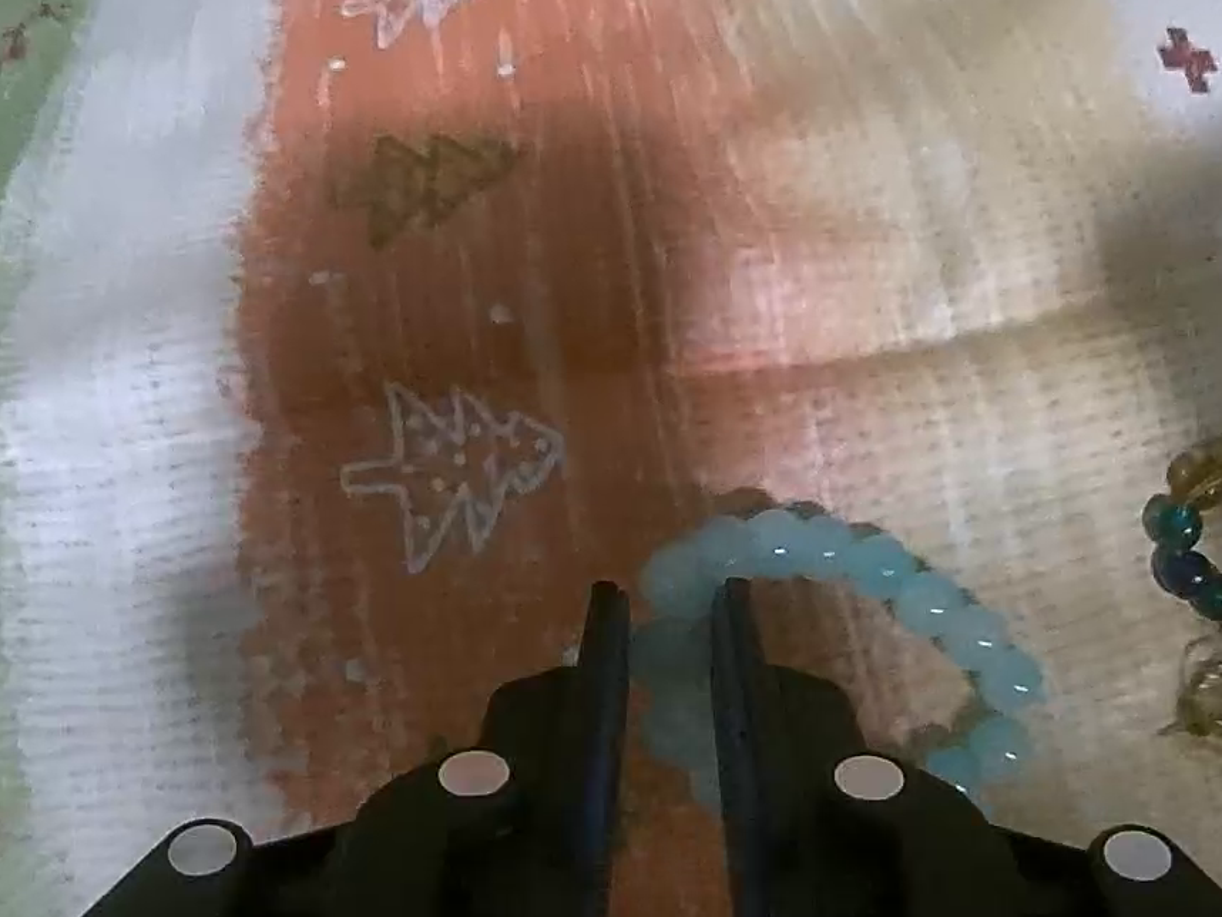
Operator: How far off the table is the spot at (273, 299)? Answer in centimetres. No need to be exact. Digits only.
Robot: 0
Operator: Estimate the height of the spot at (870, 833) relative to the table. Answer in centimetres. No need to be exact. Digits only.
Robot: 7
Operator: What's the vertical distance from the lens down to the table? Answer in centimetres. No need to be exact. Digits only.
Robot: 15
